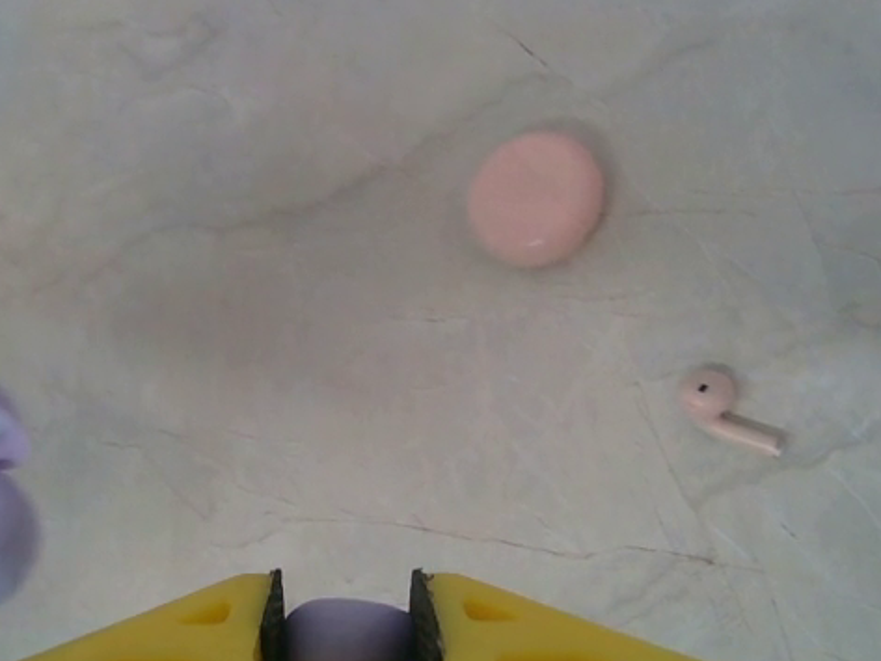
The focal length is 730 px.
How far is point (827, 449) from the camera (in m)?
0.207
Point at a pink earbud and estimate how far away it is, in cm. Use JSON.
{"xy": [706, 390], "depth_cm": 22.1}
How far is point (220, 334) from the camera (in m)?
0.357
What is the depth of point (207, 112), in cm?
40.0
